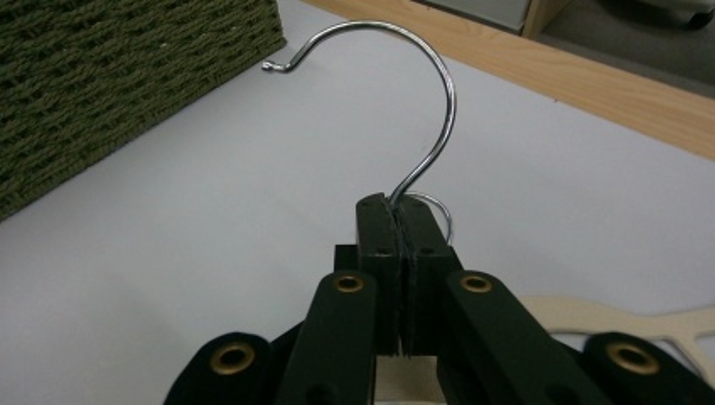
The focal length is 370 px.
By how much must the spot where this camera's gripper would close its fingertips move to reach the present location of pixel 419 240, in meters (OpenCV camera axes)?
(0.007, 0.001, -0.022)

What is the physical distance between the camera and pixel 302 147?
254mm

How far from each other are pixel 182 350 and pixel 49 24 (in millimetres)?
195

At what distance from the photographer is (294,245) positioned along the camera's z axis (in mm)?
209

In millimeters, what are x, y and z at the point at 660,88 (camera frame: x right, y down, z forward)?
(240, -91, 287)

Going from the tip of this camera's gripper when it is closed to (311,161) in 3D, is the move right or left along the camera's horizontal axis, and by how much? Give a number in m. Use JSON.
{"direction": "left", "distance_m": 0.039}

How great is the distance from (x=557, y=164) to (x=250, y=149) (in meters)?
0.203

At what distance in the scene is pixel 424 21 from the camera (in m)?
0.368

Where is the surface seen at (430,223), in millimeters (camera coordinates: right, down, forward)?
(21, 6, 103)

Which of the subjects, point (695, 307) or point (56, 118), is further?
point (56, 118)

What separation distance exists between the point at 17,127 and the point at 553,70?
38.8cm

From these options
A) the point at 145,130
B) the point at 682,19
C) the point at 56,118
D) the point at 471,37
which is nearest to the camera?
the point at 56,118

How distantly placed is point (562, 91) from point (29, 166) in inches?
15.15

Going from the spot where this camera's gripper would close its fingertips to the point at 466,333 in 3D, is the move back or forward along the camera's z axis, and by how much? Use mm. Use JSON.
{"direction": "back", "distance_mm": 46}

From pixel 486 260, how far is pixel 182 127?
0.234 m

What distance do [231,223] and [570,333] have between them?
0.189 m

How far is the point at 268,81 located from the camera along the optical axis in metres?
0.300

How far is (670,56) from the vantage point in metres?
1.188

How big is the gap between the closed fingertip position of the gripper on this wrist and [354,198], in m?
0.114

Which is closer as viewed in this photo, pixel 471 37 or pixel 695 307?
pixel 695 307

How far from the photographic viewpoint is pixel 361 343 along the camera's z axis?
0.195 feet

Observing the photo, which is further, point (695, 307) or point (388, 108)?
point (388, 108)

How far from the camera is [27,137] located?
0.223 metres

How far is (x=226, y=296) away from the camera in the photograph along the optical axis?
194 mm

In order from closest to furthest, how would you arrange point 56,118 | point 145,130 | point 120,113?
point 56,118
point 120,113
point 145,130

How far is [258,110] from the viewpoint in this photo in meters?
0.280

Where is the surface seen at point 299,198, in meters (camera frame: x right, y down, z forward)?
(-0.035, -0.003, 0.229)
